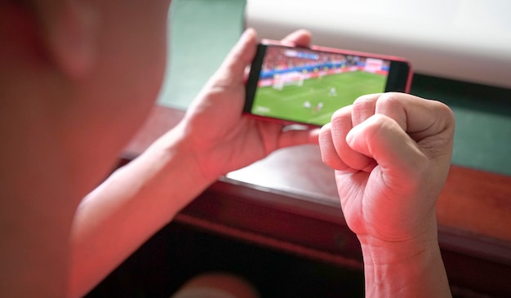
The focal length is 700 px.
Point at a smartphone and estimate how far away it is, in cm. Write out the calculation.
Pixel: (317, 81)
Endpoints: (246, 89), (411, 71)
Size in the image = √((411 - 246)² + (89 - 71)²) = 166 px
Real size ≈ 14.8 cm
Distance from the camera = focal length × real size / size in the image = 700 × 14.8 / 166 = 62.4 cm
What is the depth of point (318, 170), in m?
0.624
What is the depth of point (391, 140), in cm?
42.9
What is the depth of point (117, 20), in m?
0.363
